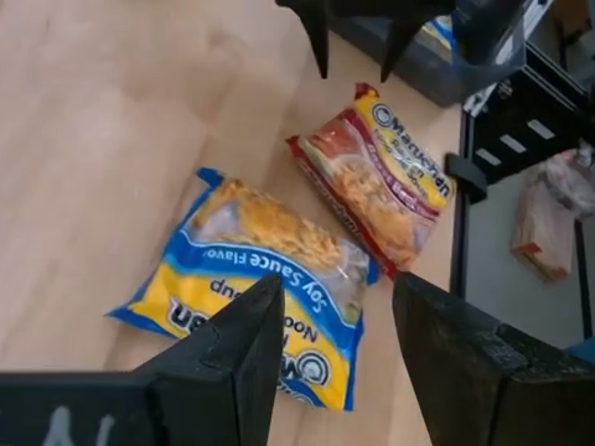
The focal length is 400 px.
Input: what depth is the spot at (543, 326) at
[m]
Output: 1.655 m.
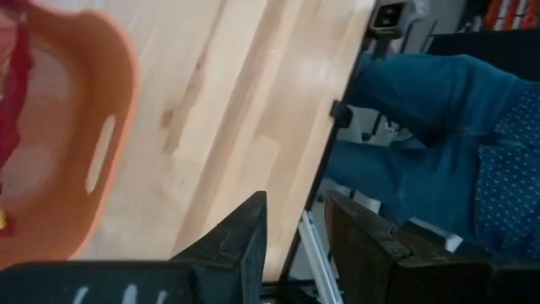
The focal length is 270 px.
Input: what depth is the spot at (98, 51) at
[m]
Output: 0.160 m.
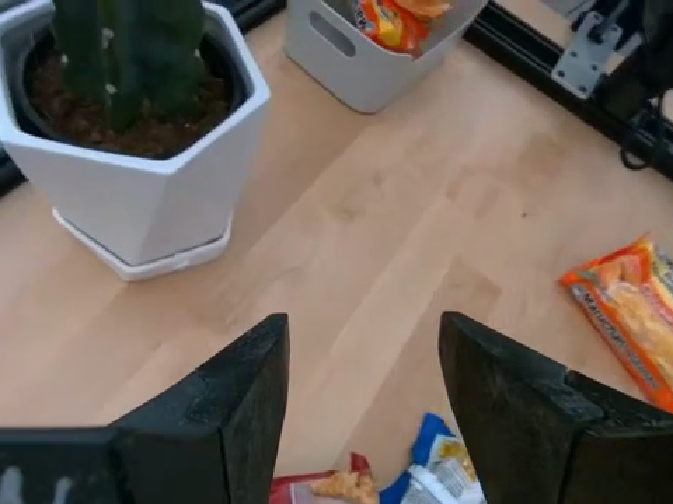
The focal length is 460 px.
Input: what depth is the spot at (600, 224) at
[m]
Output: 0.468 m.
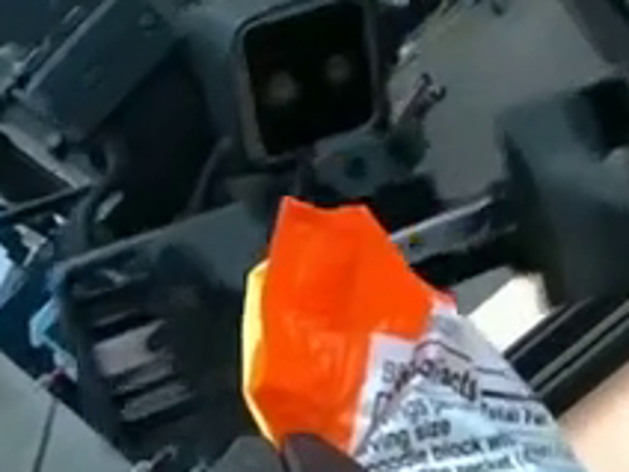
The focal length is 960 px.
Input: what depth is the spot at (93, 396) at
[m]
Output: 0.245 m.
